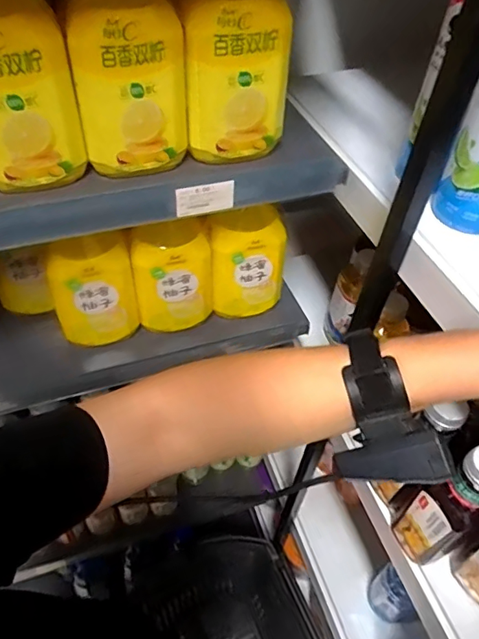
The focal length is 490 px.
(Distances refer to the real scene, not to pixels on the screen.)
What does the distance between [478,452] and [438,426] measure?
4.5 centimetres

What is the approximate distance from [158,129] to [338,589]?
948mm

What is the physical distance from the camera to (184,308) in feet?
2.007

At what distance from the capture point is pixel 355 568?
102.6 centimetres

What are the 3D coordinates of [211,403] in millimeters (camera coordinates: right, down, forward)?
(-20, 57, 347)

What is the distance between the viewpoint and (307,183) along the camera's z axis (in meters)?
0.484

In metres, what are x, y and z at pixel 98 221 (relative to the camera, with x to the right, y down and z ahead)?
(-0.126, -0.087, 0.428)

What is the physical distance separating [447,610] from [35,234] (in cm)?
59.8

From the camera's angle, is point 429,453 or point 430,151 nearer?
point 429,453

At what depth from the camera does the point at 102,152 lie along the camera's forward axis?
428 millimetres

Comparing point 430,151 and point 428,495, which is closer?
point 430,151

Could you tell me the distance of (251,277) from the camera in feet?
2.001

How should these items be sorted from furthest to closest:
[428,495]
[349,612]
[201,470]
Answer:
[201,470] > [349,612] > [428,495]

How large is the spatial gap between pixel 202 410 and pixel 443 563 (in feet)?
1.413

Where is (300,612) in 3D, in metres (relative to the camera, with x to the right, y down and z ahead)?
(0.120, 0.586, 1.061)

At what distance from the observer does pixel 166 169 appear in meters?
0.464

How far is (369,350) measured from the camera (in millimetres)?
335

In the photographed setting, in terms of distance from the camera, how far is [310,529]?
1072 millimetres

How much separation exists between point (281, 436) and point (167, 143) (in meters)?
0.271

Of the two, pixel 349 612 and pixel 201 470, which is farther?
pixel 201 470

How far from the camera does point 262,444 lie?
0.358 metres

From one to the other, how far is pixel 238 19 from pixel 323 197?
0.487 m

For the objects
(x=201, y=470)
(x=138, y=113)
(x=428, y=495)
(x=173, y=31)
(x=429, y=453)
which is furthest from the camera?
(x=201, y=470)
